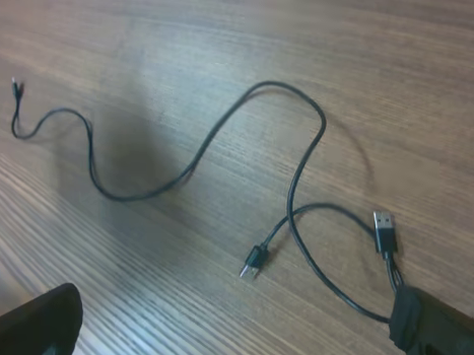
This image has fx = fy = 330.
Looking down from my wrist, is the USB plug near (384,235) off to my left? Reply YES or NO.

NO

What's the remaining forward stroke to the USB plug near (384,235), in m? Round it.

0.13 m

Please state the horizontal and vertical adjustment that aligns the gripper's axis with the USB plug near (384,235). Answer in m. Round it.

0.10 m to the right and 0.06 m down

